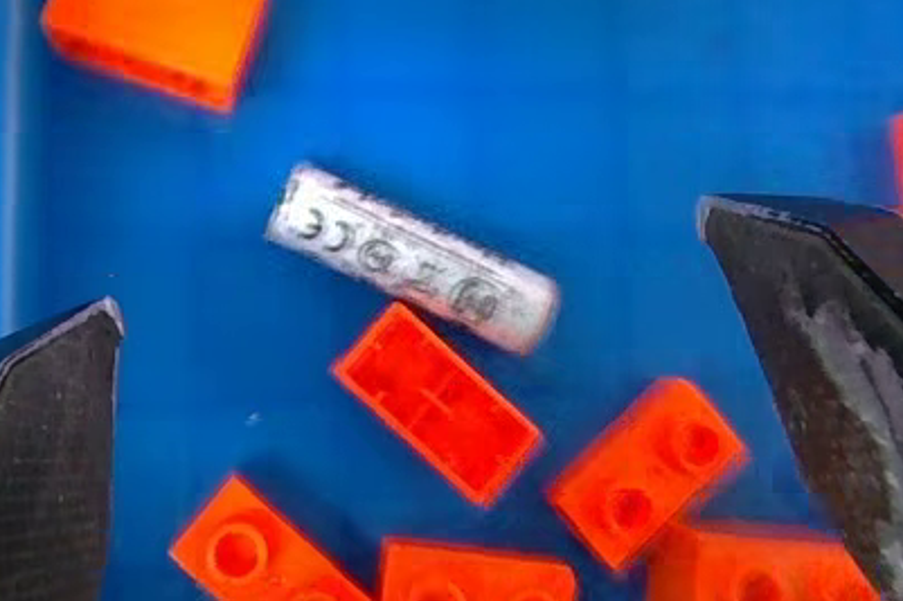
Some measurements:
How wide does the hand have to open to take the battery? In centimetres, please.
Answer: About 1.3 centimetres
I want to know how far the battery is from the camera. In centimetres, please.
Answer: About 14.3 centimetres
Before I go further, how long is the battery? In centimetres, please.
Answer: About 4.8 centimetres
